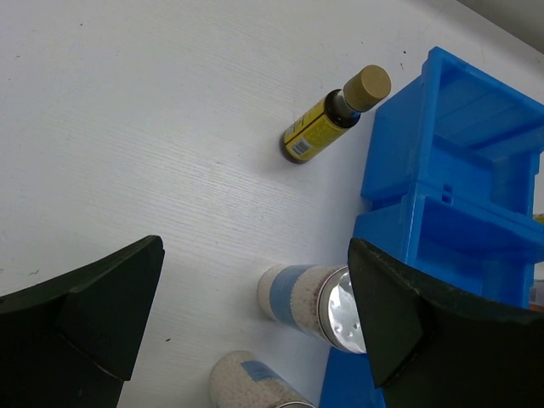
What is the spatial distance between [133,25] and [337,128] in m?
0.249

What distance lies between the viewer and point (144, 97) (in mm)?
348

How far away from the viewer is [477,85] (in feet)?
1.199

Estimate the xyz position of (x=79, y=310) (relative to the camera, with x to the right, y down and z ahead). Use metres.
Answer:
(-0.049, 0.027, 0.086)

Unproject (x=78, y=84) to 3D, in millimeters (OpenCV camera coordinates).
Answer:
(-186, -122, 330)

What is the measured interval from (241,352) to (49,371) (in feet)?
0.922

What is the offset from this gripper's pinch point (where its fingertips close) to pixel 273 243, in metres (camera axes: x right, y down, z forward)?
(0.014, 0.023, 0.217)

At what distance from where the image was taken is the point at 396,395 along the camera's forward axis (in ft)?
0.308

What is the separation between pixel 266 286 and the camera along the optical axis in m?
0.329

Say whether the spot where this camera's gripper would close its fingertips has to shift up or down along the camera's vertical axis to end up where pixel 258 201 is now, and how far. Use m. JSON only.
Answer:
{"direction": "up", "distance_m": 0.023}

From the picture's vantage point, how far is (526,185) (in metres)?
0.438

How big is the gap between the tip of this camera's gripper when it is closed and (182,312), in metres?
0.209

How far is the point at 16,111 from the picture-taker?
309 millimetres

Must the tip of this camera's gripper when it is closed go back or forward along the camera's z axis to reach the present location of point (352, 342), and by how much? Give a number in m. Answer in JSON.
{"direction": "forward", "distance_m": 0.062}

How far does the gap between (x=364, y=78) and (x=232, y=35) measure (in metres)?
0.210

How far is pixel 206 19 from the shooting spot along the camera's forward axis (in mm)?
385

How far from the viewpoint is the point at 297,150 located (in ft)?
1.176

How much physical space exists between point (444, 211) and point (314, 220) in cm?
13.4

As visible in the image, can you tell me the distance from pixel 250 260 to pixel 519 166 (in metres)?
0.397

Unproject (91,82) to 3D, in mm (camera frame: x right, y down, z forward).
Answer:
(-176, -125, 333)

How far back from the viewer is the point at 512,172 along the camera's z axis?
46.1 cm

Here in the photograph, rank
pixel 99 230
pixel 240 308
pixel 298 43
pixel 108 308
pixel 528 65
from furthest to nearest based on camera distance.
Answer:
pixel 528 65 → pixel 298 43 → pixel 240 308 → pixel 99 230 → pixel 108 308

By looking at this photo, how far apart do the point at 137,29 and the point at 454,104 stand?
0.379 m

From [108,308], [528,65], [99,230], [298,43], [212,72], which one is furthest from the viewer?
[528,65]

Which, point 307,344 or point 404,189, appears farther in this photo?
point 307,344

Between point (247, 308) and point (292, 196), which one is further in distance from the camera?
point (292, 196)
